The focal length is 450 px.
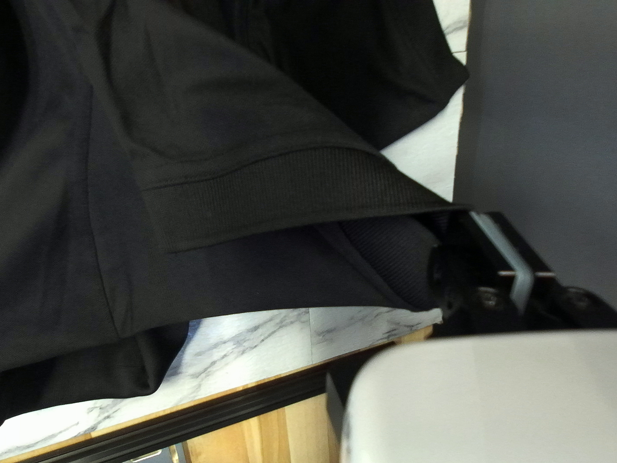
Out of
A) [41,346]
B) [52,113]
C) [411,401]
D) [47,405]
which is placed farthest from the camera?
[47,405]

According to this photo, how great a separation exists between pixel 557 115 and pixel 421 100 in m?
0.108

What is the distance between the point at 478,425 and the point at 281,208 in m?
0.101

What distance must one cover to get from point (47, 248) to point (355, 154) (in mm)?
221

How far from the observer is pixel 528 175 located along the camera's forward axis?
0.410 metres

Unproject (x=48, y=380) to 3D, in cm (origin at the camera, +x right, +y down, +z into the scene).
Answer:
(-19.7, 11.3, 33.2)

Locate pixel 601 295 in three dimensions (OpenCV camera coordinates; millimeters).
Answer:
(239, 52, 379)

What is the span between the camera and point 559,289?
4.69 inches

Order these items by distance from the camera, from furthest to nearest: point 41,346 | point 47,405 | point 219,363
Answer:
point 219,363
point 47,405
point 41,346

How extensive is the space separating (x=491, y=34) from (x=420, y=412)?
395 mm

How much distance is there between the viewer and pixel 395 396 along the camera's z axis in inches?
2.80

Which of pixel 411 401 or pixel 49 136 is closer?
pixel 411 401

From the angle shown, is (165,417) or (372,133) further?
(165,417)

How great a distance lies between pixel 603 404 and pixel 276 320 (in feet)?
1.175

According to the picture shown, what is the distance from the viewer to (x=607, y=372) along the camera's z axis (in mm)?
74

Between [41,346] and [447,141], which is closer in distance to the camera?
[41,346]

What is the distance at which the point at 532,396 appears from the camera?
70 millimetres

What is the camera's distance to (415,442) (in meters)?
0.066

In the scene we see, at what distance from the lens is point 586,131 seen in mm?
350

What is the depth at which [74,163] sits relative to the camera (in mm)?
273

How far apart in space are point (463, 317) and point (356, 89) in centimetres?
26.9

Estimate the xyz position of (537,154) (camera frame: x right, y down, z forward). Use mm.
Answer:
(196, -66, 395)

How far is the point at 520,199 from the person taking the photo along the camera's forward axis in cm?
42.5
